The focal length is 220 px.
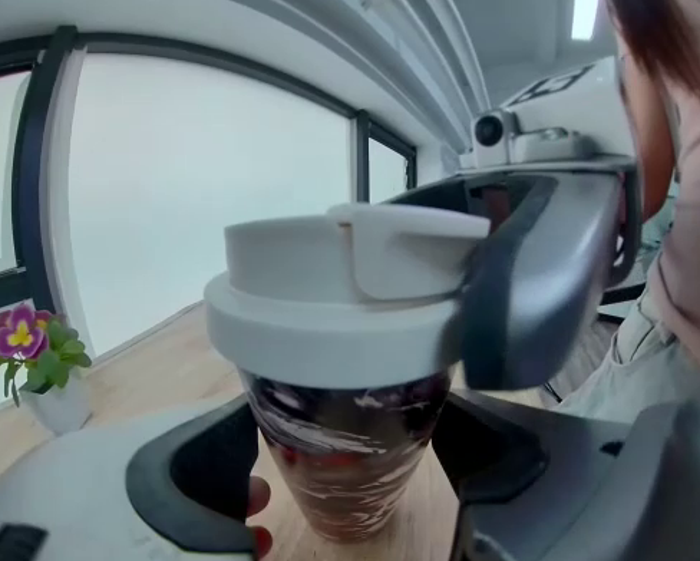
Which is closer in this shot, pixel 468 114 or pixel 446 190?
pixel 446 190

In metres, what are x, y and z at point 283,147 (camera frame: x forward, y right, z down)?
(0.999, -0.339, -0.696)

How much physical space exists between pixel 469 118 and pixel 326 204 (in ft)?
5.53

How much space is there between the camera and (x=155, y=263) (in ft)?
2.14

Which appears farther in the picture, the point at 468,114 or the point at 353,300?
the point at 468,114

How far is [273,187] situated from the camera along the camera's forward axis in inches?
39.34

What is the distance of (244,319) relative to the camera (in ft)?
0.19

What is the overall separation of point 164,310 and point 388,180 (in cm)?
180.2

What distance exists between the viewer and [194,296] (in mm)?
781

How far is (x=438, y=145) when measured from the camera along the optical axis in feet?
6.11

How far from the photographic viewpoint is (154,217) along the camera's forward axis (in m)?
0.62

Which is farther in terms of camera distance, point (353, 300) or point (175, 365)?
point (175, 365)

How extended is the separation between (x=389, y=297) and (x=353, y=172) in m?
1.57

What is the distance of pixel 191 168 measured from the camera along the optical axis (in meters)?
0.69

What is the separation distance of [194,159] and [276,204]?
0.43 metres

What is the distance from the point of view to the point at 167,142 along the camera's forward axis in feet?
1.96

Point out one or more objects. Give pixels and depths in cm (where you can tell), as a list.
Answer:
- lid (339, 299): 6.0 cm
- travel cup (342, 464)

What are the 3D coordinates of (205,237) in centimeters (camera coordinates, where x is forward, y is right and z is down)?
(78.9, -59.5, -18.4)
